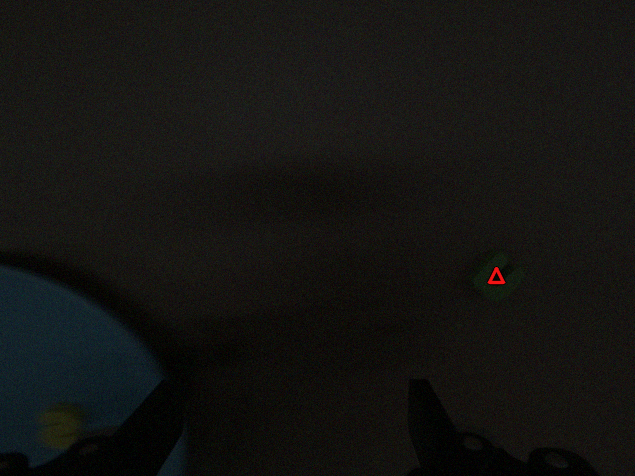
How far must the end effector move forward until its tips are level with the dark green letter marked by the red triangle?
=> 0.056 m.
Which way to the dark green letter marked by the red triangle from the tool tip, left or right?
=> Right.
